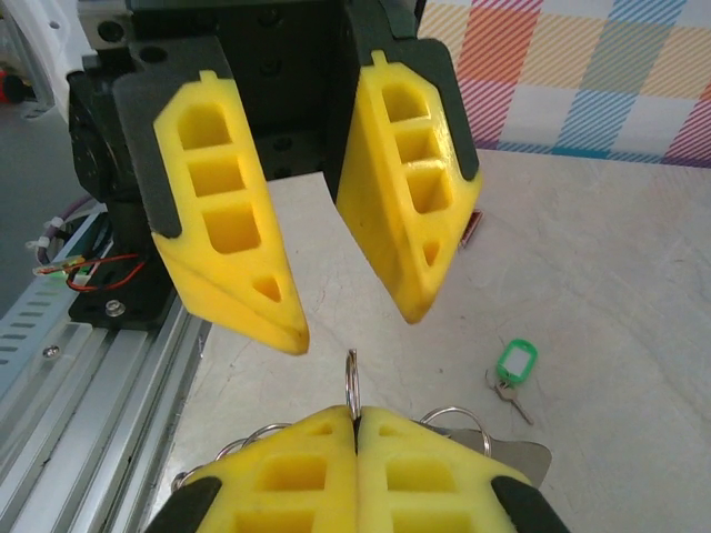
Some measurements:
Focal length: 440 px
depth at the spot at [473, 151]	11.2 centimeters
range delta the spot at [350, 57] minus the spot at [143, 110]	2.2 centimeters
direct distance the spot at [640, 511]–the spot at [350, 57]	29.9 centimeters
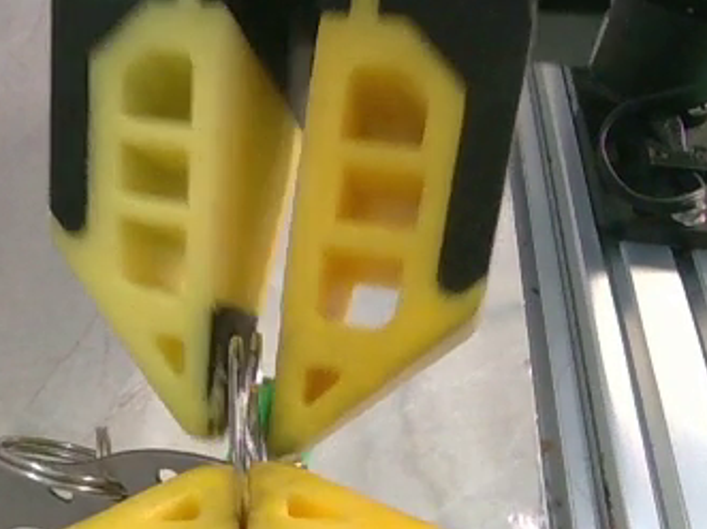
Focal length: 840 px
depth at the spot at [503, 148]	10.3 centimeters
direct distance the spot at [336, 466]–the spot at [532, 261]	12.9 centimeters
